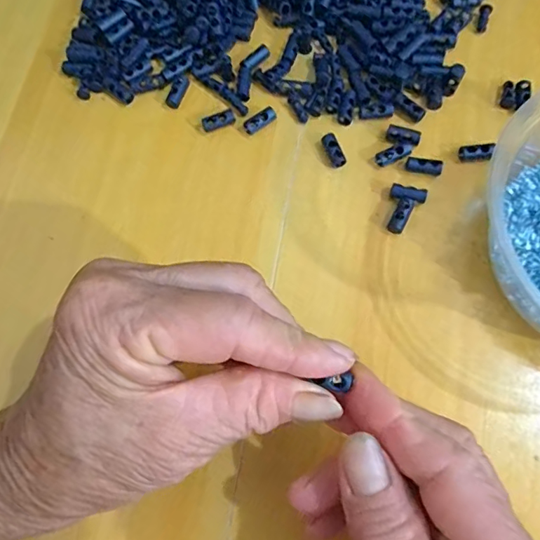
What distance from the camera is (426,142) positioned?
260 mm

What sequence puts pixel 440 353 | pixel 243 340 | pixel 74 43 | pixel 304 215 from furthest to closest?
pixel 74 43
pixel 304 215
pixel 440 353
pixel 243 340

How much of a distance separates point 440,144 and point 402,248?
6.4 cm

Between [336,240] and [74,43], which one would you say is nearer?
[336,240]

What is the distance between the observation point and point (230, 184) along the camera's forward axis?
25.6 cm

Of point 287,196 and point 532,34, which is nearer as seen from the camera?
point 287,196

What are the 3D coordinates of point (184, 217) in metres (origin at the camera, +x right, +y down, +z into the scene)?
(-0.045, -0.027, 0.251)

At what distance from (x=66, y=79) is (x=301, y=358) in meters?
0.233

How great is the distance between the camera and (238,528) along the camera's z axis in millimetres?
208

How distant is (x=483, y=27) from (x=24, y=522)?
33.0 cm

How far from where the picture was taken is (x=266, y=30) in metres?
0.288

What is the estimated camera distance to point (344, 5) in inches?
10.95

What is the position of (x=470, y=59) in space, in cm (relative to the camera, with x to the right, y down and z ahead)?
(11.6, -12.2, 27.7)

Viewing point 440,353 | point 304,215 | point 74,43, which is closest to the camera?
point 440,353

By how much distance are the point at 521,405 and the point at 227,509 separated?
140mm

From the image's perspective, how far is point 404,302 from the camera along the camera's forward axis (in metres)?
0.236

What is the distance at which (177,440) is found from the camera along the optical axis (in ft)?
0.480

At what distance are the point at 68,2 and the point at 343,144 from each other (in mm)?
202

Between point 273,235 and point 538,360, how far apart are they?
13.9 centimetres

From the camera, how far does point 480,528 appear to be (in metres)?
0.134

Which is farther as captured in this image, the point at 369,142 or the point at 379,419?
the point at 369,142

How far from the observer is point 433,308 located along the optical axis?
234 millimetres

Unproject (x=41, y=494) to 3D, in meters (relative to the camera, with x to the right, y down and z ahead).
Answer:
(-0.071, 0.070, 0.150)
